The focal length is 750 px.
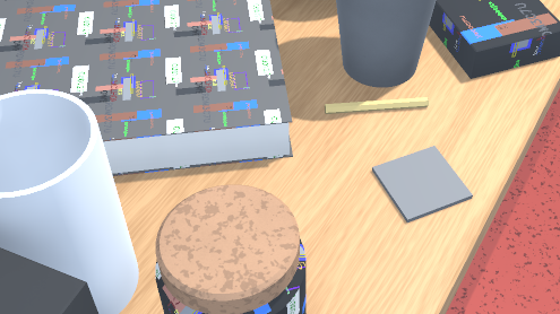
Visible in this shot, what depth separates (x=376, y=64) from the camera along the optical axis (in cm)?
51.6

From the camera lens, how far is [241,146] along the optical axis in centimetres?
48.1

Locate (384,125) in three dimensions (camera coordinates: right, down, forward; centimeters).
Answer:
(7.1, -2.1, 50.8)

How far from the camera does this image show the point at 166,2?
1.819 feet

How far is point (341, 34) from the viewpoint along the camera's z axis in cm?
52.4

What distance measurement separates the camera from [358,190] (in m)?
0.471

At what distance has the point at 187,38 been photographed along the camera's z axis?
1.723ft

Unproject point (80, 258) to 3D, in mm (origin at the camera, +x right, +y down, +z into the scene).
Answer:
(-94, 48, 369)

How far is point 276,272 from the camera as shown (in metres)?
0.313

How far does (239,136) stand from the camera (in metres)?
0.474

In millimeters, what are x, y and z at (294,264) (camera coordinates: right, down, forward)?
(6, 46, 323)

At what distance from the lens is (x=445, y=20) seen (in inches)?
21.73
